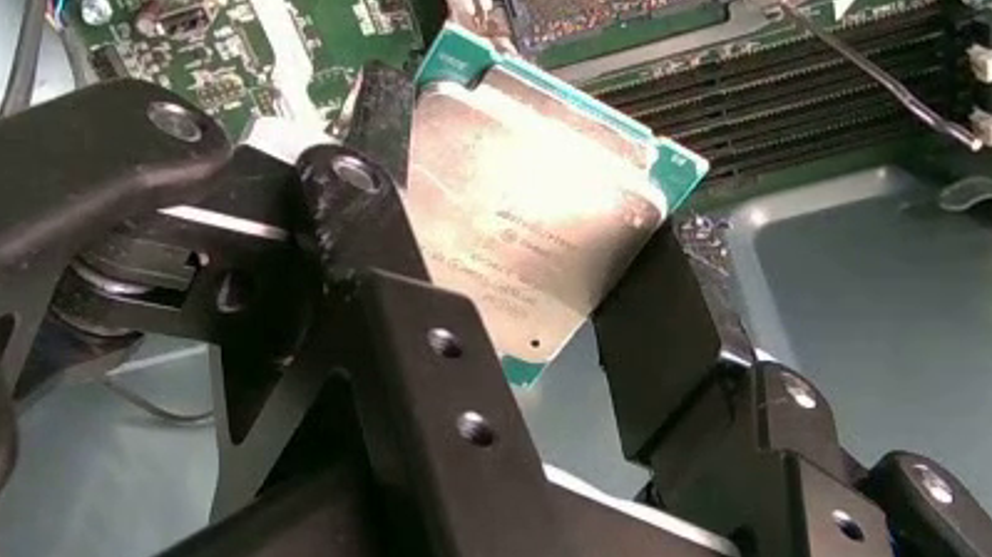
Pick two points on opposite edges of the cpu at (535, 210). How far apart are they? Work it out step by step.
Real size: about 3.9 cm
Edges: (414, 110), (615, 276)
Apparent size = sqrt((615 - 414)^2 + (276 - 110)^2) = 261 px
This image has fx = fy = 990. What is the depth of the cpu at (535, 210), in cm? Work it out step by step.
Distance from the camera = focal length * real size / apparent size = 990 * 3.9 / 261 = 14.8 cm
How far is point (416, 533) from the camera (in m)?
0.072
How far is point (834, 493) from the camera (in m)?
0.100
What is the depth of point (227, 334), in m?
0.117
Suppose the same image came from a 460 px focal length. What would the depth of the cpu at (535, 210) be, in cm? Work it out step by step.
Distance from the camera = focal length * real size / apparent size = 460 * 3.9 / 261 = 6.9 cm
